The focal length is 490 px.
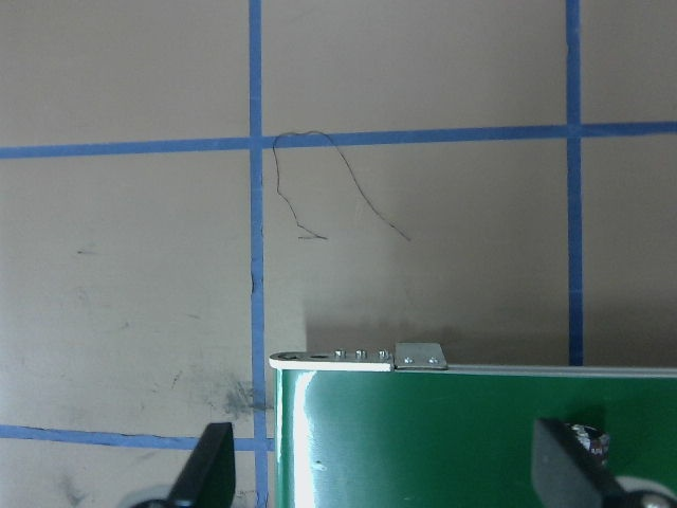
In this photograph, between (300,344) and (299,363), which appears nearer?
(299,363)

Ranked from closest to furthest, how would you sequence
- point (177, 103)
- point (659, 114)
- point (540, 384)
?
point (540, 384)
point (659, 114)
point (177, 103)

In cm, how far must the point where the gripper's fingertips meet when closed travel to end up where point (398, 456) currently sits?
17.2

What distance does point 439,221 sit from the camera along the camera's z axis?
374mm

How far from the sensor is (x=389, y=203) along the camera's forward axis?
1.242 feet

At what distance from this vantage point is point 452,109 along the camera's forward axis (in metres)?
0.37

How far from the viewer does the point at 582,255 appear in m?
0.36

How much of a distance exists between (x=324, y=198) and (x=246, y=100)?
10.1cm

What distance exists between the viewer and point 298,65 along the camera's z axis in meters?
0.39

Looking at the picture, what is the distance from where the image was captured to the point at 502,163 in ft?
1.21

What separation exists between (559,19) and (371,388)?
30.0 centimetres

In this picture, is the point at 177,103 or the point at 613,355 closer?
the point at 613,355

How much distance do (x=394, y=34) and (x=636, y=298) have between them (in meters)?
0.27

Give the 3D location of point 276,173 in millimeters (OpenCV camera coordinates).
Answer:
(-53, -64, 389)

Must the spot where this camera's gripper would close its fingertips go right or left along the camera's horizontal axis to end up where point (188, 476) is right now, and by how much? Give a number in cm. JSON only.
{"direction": "left", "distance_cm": 4.8}

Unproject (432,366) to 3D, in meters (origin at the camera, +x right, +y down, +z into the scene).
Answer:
(0.056, 0.072, 0.310)

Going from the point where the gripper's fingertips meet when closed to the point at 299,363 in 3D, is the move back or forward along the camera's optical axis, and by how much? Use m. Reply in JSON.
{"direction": "forward", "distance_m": 0.154}

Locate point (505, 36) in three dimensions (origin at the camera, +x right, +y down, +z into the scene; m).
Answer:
(0.121, -0.162, 0.366)

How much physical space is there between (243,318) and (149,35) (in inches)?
9.58

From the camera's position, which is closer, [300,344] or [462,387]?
[462,387]

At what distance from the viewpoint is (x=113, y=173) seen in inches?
15.96

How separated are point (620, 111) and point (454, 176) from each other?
0.13 metres

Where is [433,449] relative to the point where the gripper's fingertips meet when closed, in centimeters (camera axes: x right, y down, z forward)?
(4.5, 6.6, 15.1)

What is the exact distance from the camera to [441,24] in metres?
0.37

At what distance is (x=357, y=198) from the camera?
38.2cm

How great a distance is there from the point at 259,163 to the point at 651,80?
0.977 feet

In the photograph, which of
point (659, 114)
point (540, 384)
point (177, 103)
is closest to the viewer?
point (540, 384)
